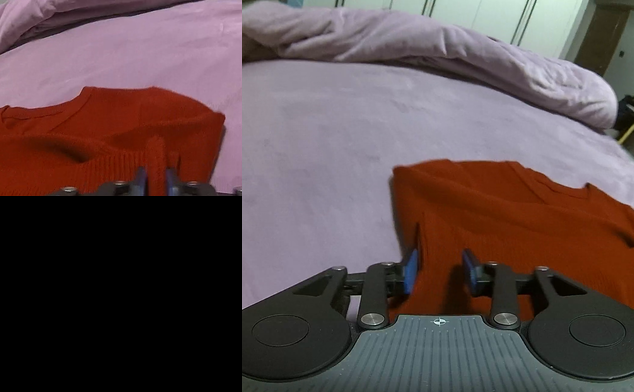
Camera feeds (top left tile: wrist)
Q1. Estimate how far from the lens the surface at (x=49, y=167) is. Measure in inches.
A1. 8.0 inches from the camera.

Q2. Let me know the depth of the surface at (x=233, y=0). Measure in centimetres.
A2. I'd say 53.4 centimetres.

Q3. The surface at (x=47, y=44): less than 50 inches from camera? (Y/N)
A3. Y

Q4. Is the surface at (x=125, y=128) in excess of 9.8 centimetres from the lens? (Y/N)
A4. Y

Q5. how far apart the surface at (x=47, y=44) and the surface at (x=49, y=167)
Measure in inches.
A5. The distance is about 20.2 inches.

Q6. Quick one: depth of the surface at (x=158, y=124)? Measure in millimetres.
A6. Estimated at 203 millimetres.

